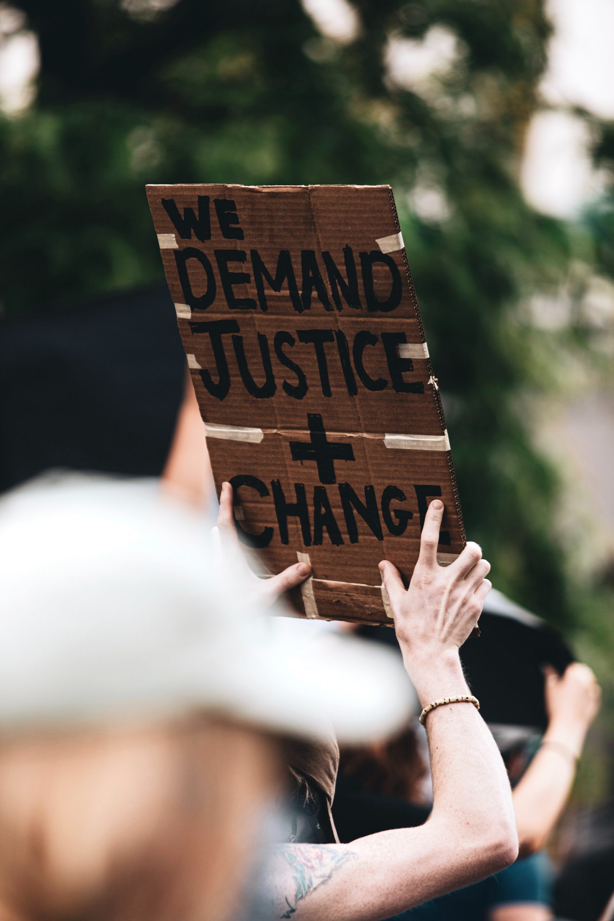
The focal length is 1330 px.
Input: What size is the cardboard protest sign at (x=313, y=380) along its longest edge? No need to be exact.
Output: About 0.5 m.
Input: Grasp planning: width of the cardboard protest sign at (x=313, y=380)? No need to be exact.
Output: About 0.3 m.
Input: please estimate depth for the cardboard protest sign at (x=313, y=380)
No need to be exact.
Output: About 1.6 m.
